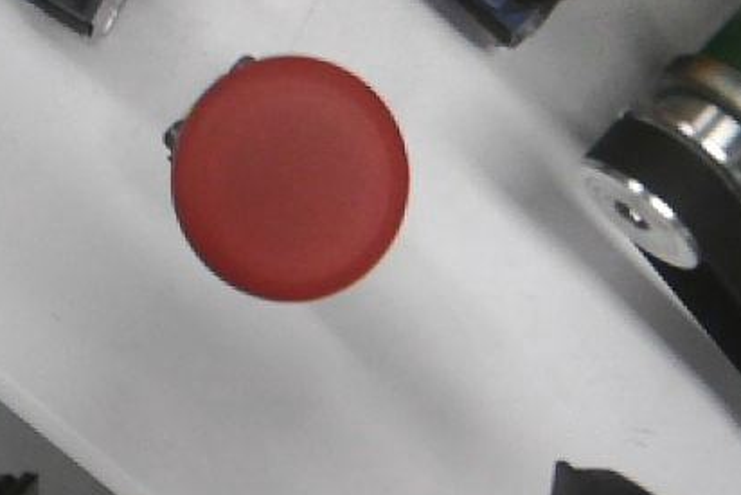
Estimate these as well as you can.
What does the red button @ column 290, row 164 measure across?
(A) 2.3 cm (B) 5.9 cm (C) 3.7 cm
C
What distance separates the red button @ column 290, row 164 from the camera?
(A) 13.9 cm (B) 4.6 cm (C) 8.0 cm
A
